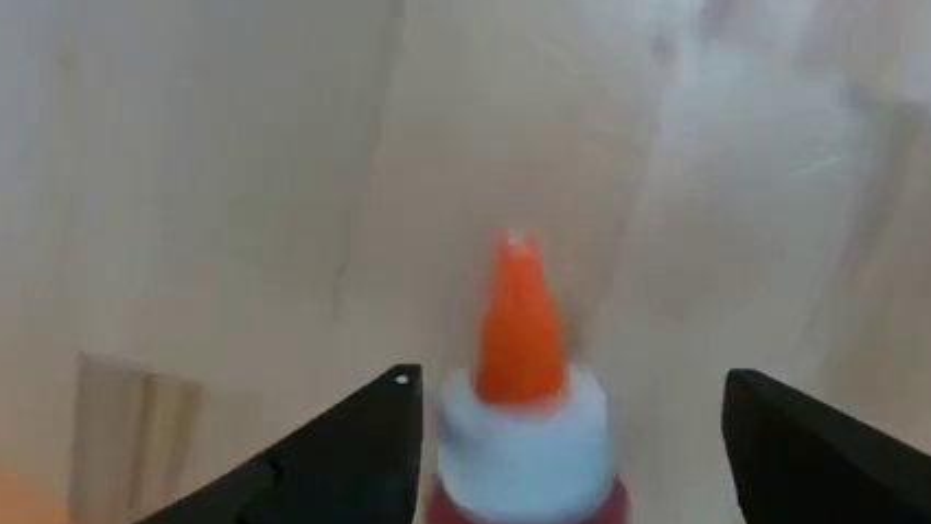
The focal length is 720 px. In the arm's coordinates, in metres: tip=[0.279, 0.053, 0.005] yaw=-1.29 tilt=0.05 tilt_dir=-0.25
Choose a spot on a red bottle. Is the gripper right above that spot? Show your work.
Red bottle: at (524, 492)
Going straight down, the gripper lands at: (570, 357)
Error right in the picture ≈ -0.008 m
Error up in the picture ≈ -0.016 m
Picture right, in the arm's axes = (cos(yaw), sin(yaw)) = (cos(-1.29), sin(-1.29)) = (0.277, -0.961)
Picture up, in the arm's axes = (-sin(yaw), cos(yaw)) = (0.961, 0.277)
Move = error right * picture right + error up * picture up = -0.008 * (0.277, -0.961) + (-0.016) * (0.961, 0.277) = (-0.018, 0.003) m
Goal = tip + move = (0.279, 0.053) + (-0.018, 0.003) = (0.261, 0.056) m
Distance to move = sqrt((-0.018)^2 + 0.003^2) = 0.018 m
Lined up (within 0.02 m)? 0.018 < 0.02, so yes
